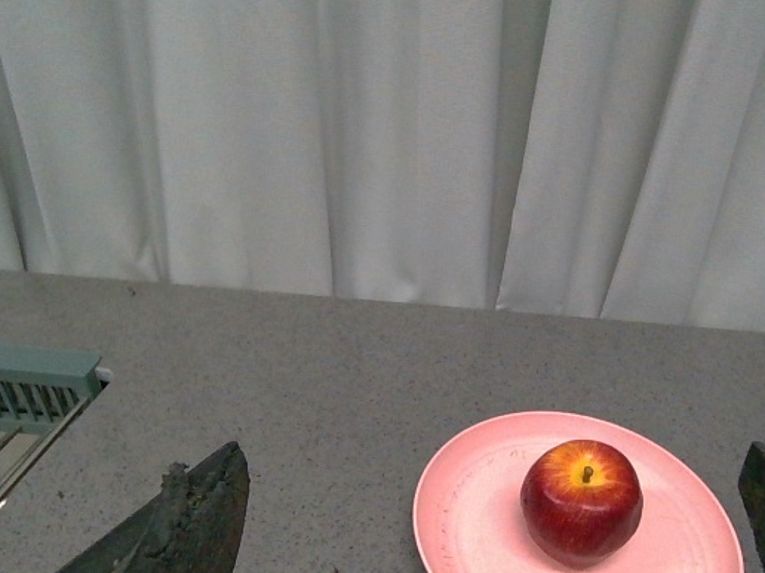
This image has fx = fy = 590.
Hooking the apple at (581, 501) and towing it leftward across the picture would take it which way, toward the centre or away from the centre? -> toward the centre
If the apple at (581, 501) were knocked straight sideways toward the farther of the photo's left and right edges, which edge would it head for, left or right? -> left
